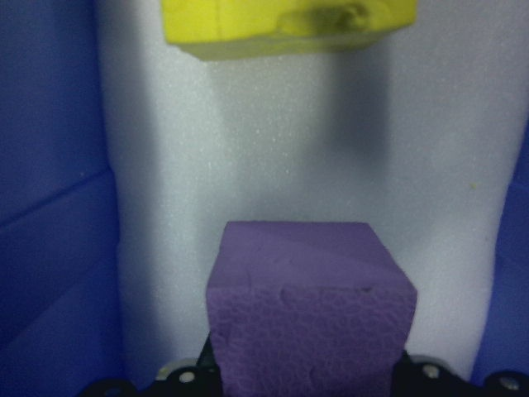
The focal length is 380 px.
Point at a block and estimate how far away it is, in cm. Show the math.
Position in the image: (311, 302)
Endpoints: (207, 309), (414, 309)
Size in the image = 414 - 207 = 207 px
Real size ~ 6.0 cm
Distance = focal length * real size / size in the image = 380 * 6.0 / 207 = 11.0 cm
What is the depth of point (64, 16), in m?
0.148
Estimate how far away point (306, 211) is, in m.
0.192
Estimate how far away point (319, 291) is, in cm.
11.1
